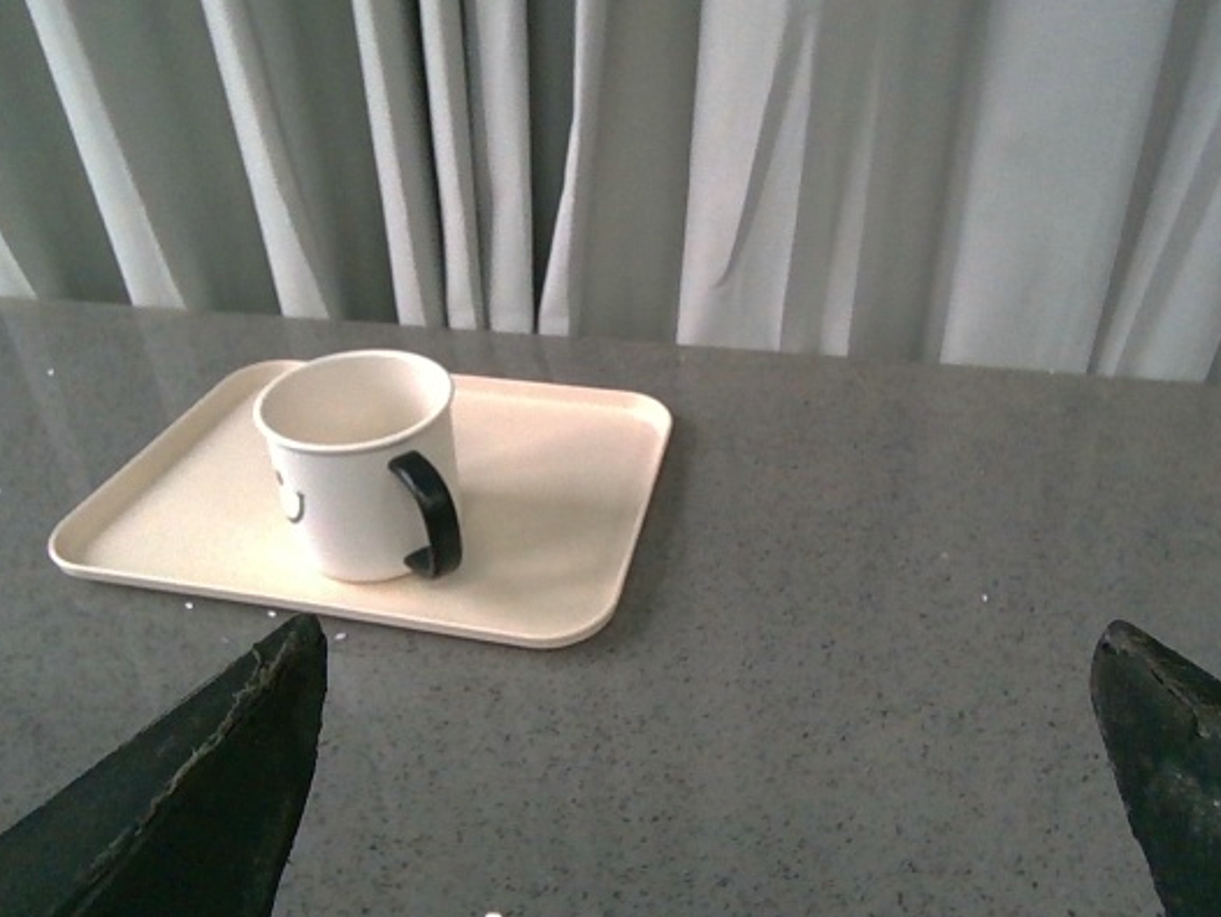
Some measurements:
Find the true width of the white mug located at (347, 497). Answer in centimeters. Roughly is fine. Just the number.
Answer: 8
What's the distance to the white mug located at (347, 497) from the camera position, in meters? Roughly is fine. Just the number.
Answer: 0.43
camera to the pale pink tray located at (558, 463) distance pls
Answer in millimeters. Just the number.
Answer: 559
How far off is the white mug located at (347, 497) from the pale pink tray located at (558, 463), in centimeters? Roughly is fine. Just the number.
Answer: 16
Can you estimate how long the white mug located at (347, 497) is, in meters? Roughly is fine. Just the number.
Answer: 0.12
